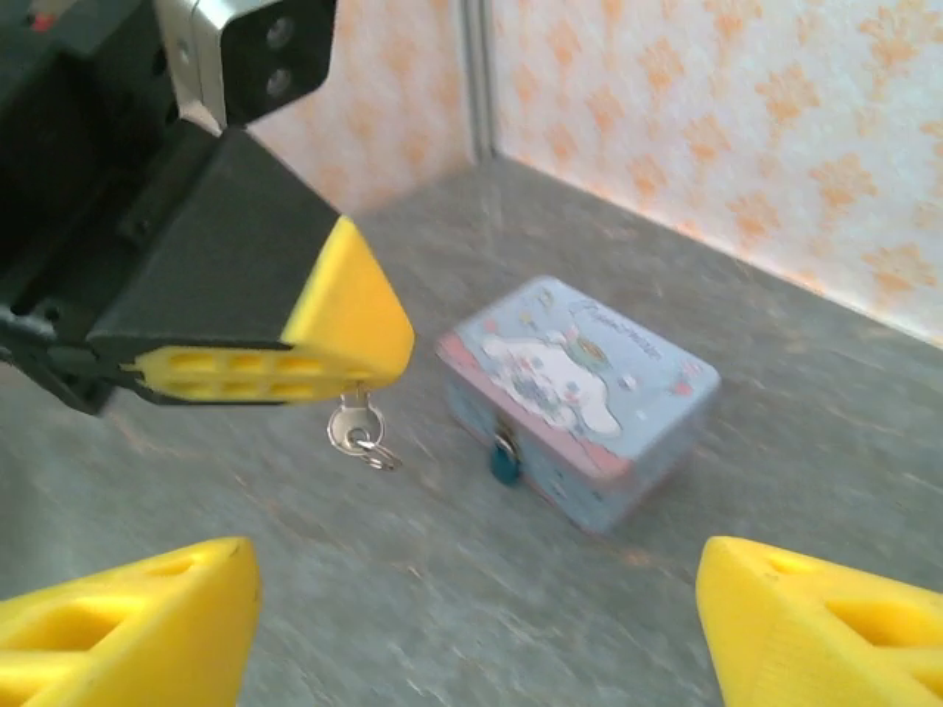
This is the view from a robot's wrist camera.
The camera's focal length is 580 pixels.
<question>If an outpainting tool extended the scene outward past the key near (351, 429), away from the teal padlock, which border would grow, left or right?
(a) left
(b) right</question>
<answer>a</answer>
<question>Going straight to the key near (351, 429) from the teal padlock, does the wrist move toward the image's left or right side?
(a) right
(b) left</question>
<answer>b</answer>
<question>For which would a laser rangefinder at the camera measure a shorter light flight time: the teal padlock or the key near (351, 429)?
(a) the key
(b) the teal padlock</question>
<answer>a</answer>
